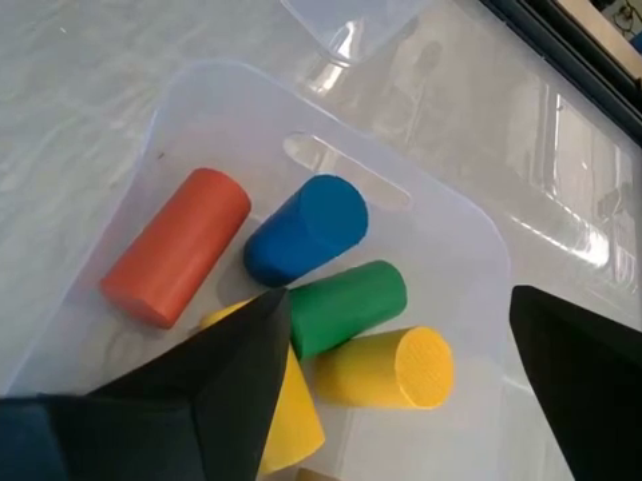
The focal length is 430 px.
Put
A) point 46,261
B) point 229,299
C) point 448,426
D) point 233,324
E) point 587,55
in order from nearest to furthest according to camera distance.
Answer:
point 233,324 → point 46,261 → point 229,299 → point 448,426 → point 587,55

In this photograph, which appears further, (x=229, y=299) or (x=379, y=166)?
(x=379, y=166)

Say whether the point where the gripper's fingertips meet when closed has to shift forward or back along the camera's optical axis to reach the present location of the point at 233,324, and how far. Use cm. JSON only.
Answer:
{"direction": "back", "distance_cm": 2.3}

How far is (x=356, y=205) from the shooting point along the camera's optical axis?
0.163m

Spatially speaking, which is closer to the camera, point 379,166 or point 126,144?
point 126,144

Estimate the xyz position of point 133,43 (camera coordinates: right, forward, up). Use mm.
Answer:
(-91, 219, 96)

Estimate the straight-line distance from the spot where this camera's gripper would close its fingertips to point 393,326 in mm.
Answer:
130

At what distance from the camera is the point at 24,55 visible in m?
0.194

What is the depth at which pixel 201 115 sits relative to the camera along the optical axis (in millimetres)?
223

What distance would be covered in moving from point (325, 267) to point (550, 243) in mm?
202

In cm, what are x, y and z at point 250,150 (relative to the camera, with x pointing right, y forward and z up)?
(-3.6, 22.9, 4.7)

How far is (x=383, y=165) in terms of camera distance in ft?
0.884

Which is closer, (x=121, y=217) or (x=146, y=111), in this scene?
(x=121, y=217)

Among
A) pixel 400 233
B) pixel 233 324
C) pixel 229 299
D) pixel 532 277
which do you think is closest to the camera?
pixel 233 324

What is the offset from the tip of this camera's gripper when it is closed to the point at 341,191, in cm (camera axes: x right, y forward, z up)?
(-1.1, 5.5, 3.7)

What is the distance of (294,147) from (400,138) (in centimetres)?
8.0

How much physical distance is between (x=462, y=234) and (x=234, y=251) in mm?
154

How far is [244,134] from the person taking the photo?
9.08 inches

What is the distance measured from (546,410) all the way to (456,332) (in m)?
0.171

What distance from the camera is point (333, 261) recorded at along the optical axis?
0.753ft

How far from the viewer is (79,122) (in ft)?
0.639

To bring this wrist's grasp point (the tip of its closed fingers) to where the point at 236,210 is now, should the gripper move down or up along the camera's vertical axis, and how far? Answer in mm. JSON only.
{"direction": "up", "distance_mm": 31}

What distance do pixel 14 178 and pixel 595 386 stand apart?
20.3cm

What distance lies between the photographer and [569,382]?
0.254 ft

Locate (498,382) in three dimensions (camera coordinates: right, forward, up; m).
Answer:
(0.108, 0.256, -0.087)

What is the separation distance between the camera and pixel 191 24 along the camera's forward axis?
23.8 centimetres

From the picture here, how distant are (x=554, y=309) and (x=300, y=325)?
108 millimetres
